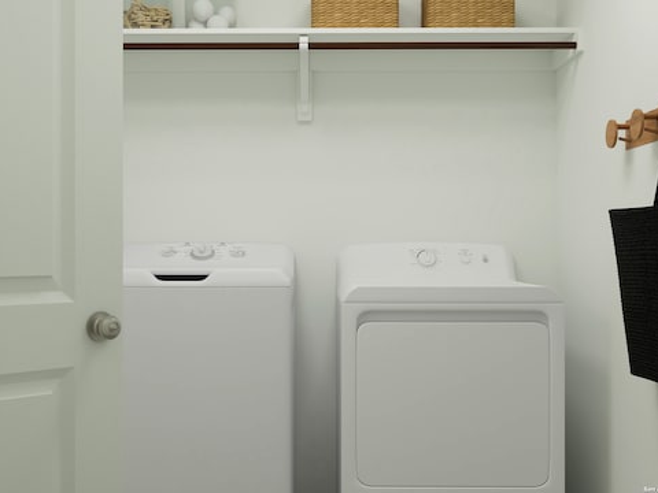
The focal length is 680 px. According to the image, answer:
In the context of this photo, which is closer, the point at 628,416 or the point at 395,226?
the point at 628,416

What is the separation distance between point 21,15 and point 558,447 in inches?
65.0

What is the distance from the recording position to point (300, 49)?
233cm

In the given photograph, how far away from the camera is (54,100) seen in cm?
128

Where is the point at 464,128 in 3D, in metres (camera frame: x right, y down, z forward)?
(0.50, -0.44, 2.56)

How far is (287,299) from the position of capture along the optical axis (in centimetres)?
203

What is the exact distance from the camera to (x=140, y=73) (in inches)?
99.2

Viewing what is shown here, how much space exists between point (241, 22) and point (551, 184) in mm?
1305

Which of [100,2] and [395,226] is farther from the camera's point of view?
[395,226]

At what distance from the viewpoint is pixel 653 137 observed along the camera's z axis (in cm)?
174

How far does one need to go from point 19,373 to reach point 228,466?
0.93 metres

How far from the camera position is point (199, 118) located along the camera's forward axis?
2.53 meters

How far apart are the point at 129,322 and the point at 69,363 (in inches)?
28.0

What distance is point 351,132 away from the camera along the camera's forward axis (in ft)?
8.37

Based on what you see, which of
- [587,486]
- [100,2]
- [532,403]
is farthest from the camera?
[587,486]

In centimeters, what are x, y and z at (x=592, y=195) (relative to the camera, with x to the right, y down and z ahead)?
(84, -16, 220)

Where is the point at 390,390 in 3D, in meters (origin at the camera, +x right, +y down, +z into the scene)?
(0.17, 0.39, 1.87)

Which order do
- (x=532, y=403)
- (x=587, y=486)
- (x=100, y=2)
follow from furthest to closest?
1. (x=587, y=486)
2. (x=532, y=403)
3. (x=100, y=2)

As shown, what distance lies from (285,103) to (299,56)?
18 cm

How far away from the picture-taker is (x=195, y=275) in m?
2.16

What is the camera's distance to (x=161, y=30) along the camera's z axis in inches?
89.7

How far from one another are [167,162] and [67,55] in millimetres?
1234
